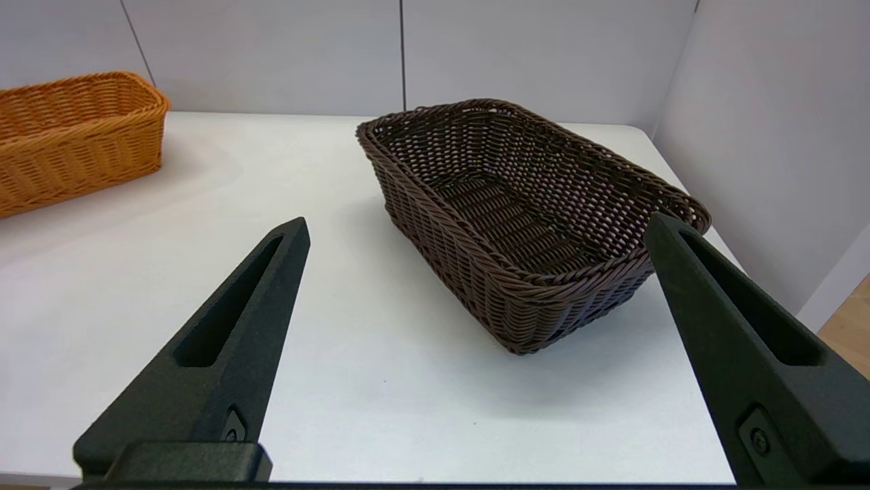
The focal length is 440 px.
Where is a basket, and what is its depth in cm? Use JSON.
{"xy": [520, 206], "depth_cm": 47.2}
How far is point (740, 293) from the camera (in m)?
0.092
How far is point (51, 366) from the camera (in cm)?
32.3
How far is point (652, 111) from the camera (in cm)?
63.1
